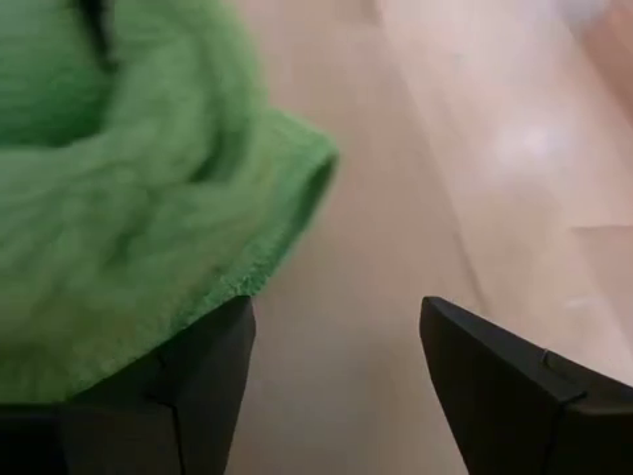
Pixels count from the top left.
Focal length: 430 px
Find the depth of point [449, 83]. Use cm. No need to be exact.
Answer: Roughly 18 centimetres.
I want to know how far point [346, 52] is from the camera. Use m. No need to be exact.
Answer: It's 0.17 metres away.
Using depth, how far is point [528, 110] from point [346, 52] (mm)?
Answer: 82 millimetres
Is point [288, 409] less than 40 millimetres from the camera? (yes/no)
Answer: No
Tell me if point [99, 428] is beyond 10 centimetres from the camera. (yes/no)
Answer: No
